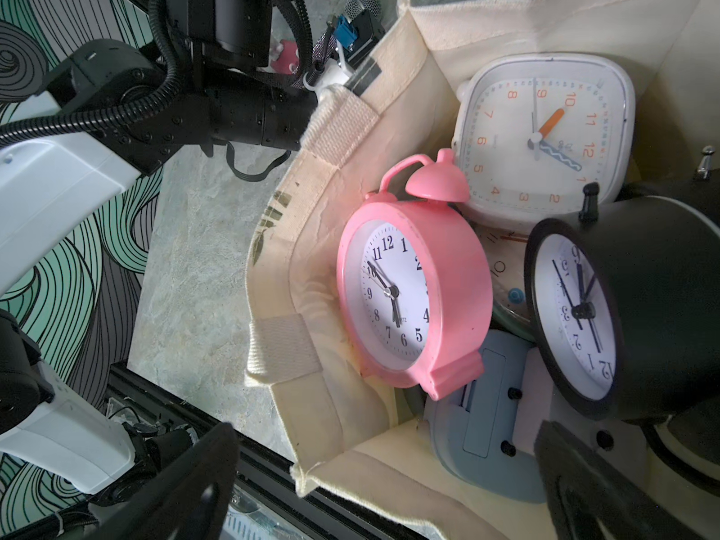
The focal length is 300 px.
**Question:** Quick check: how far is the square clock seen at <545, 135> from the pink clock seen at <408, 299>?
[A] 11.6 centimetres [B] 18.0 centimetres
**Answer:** A

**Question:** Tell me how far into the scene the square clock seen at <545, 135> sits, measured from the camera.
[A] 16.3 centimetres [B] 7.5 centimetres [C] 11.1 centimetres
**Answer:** A

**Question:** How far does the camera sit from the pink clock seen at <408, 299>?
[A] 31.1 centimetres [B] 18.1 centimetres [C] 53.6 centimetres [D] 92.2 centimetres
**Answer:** B

